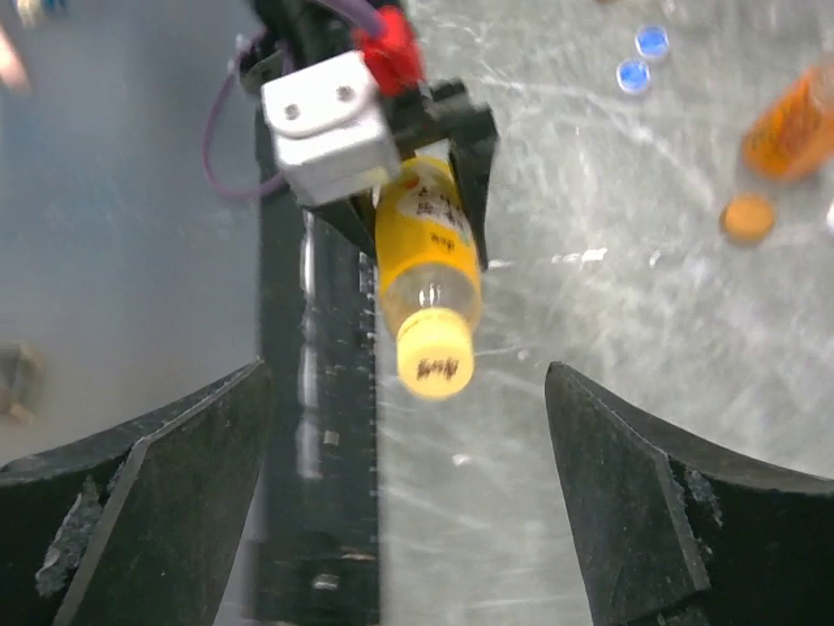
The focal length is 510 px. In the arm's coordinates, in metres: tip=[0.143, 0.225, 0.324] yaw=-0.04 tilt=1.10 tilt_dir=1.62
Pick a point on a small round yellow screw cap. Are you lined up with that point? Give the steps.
Small round yellow screw cap: at (748, 218)
Spot straight below the gripper: (438, 385)
Offset right in the image ≈ 0.224 m
Offset up in the image ≈ 0.155 m
Image right, in the arm's axes = (cos(yaw), sin(yaw)) = (cos(-0.04), sin(-0.04)) = (0.999, -0.040)
Image up, in the arm's axes = (-sin(yaw), cos(yaw)) = (0.040, 0.999)
Move = offset right × image right + offset up × image up = 0.224 × (0.999, -0.040) + 0.155 × (0.040, 0.999) = (0.230, 0.146) m
Goal = tip + move = (0.143, 0.225) + (0.230, 0.146) = (0.373, 0.371) m
Distance to move = √(0.230² + 0.146²) = 0.272 m
Lined up (within 0.02 m)? 0.272 ≥ 0.02, so no
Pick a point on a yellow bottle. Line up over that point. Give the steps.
Yellow bottle: at (426, 254)
Spot straight below the gripper: (438, 385)
Offset right in the image ≈ -0.009 m
Offset up in the image ≈ 0.062 m
Image right, in the arm's axes = (cos(yaw), sin(yaw)) = (cos(-0.04), sin(-0.04)) = (0.999, -0.040)
Image up, in the arm's axes = (-sin(yaw), cos(yaw)) = (0.040, 0.999)
Move = offset right × image right + offset up × image up = -0.009 × (0.999, -0.040) + 0.062 × (0.040, 0.999) = (-0.007, 0.062) m
Goal = tip + move = (0.143, 0.225) + (-0.007, 0.062) = (0.136, 0.287) m
Distance to move = √((-0.007)² + 0.062²) = 0.062 m
Lined up before moving (within 0.02 m)? 0.062 ≥ 0.02, so no
